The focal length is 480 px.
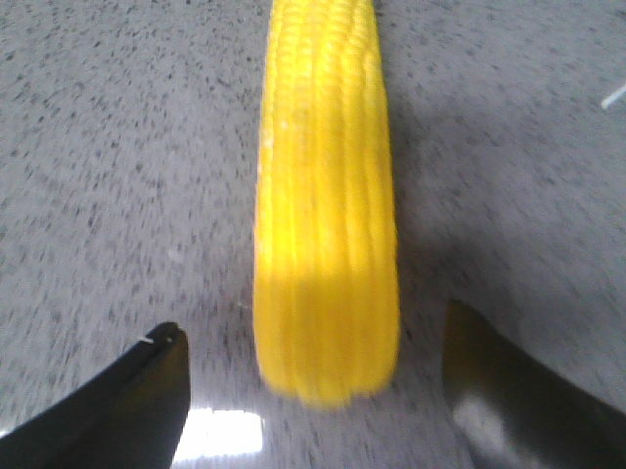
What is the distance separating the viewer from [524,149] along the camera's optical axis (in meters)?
0.215

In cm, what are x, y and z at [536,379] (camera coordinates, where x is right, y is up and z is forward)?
(3.9, -2.7, 8.3)

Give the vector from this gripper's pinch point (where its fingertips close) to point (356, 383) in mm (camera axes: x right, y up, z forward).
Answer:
(12, -21, 42)

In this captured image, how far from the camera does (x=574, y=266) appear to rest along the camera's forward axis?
0.680ft

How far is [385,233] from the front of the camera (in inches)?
6.70

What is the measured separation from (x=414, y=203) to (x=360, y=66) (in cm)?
6.4

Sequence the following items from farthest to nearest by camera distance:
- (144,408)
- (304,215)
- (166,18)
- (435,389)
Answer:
(166,18), (435,389), (304,215), (144,408)

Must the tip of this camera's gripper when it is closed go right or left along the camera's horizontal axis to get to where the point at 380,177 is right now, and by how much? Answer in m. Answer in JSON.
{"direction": "right", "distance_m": 0.022}

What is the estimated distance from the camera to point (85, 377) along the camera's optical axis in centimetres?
19.4

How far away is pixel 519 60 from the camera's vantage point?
222mm

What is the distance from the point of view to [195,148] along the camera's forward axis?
0.211 m

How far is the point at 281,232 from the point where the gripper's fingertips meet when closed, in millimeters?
57

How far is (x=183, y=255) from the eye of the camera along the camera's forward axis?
20.3cm

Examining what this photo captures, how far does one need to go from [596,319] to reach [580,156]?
2.80 inches

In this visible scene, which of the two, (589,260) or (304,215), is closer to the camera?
(304,215)

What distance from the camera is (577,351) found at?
0.661 feet

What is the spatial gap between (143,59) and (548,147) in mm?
185

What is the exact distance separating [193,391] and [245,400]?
21mm

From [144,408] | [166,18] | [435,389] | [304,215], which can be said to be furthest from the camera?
[166,18]

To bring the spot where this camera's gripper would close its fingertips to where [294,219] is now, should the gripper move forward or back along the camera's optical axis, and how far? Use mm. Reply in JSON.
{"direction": "forward", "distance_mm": 47}

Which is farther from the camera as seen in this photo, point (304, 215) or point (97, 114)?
point (97, 114)

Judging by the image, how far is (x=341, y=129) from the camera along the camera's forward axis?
17.0cm

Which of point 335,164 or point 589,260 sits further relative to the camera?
point 589,260

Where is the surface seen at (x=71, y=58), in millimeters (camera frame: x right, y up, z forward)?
(-106, 73, 216)

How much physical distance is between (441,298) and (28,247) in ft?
0.568

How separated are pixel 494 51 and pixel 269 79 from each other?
0.112 m

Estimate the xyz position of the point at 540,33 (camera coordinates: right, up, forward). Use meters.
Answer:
(0.107, 0.088, 0.225)
